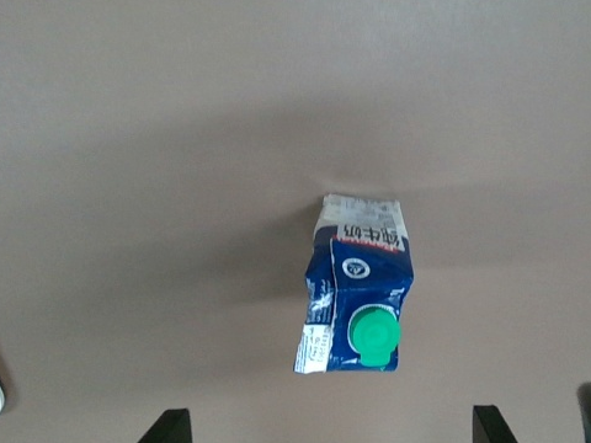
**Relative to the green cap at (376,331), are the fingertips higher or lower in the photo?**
Lower.

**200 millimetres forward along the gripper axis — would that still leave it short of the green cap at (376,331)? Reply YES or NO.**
NO.

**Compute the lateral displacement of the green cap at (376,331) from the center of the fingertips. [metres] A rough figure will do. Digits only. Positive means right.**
0.02

